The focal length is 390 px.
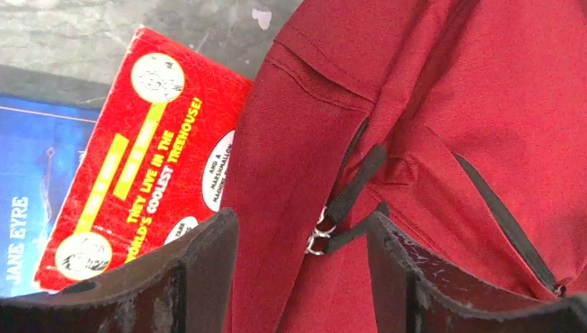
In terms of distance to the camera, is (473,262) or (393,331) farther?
(473,262)

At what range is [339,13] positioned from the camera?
199 mm

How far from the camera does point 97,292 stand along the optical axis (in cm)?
7.2

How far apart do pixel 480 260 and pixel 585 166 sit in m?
0.11

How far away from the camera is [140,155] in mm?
191

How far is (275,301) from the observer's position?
165mm

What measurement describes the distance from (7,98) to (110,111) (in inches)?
1.97

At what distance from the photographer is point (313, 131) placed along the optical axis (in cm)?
18.7

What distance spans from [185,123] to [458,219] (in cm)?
17.0

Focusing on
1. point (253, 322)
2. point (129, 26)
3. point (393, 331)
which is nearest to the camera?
point (393, 331)

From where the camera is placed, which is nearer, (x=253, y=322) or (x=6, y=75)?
(x=253, y=322)

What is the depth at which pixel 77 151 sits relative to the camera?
20.1cm

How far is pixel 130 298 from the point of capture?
0.07 m

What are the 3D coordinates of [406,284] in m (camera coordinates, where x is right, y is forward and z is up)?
(0.024, 0.080, -0.025)

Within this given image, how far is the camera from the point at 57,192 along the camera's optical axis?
0.664 ft

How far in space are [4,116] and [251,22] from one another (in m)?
0.14

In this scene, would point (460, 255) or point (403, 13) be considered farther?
point (460, 255)

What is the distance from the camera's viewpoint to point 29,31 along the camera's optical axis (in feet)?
0.67

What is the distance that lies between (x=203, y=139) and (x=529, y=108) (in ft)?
0.67

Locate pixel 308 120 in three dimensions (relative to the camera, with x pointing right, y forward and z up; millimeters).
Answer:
(8, 193, 23)

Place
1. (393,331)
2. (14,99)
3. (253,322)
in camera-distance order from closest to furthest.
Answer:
(393,331), (253,322), (14,99)

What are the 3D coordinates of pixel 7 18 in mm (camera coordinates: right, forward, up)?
(-141, 200, 73)

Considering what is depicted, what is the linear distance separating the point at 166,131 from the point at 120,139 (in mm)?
21
